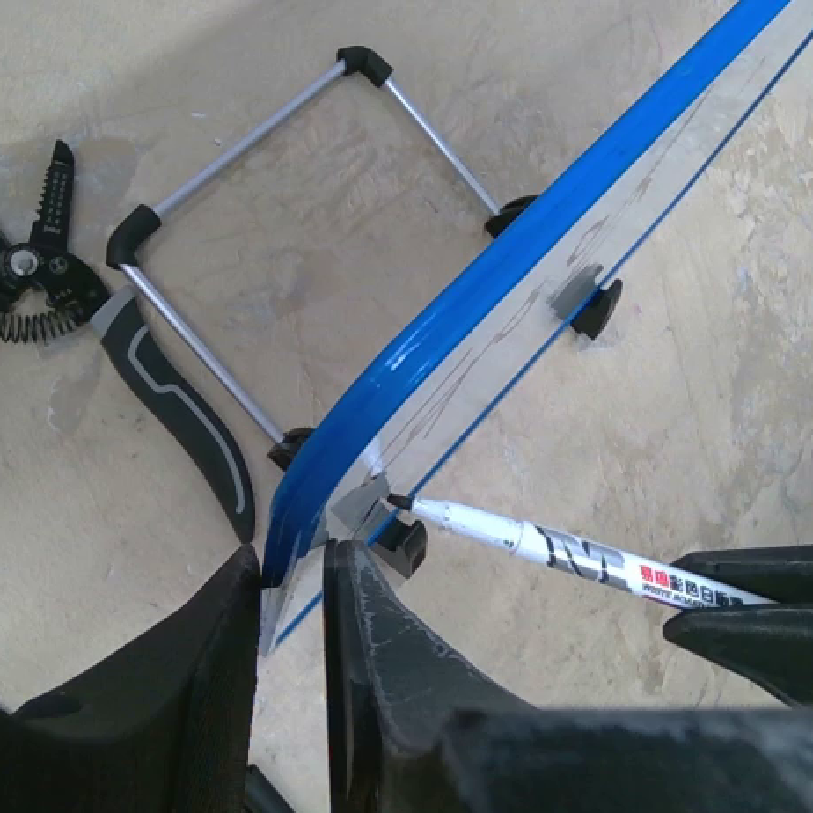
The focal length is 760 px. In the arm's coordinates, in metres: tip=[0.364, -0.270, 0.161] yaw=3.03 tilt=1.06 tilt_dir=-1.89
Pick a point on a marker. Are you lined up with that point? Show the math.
Marker: pixel (548, 546)
Going straight down, the gripper lands at: (180, 558)
Offset right in the picture ≈ 0.073 m
Offset up in the picture ≈ 0.003 m
Picture right, in the arm's axes = (cos(yaw), sin(yaw)) = (cos(3.03), sin(3.03)) = (-0.994, 0.111)
Picture up, in the arm's axes = (-sin(yaw), cos(yaw)) = (-0.111, -0.994)
Move = offset right · picture right + offset up · picture up = 0.073 · (-0.994, 0.111) + 0.003 · (-0.111, -0.994) = (-0.073, 0.005) m
Target = tip + move = (0.364, -0.270) + (-0.073, 0.005) = (0.291, -0.265) m
Length of the move = √((-0.073)² + 0.005²) = 0.073 m
Lined up (within 0.02 m)? 0.073 ≥ 0.02, so no
